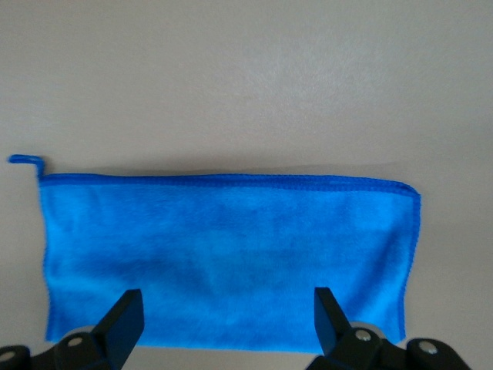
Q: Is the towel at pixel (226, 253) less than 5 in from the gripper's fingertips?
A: yep
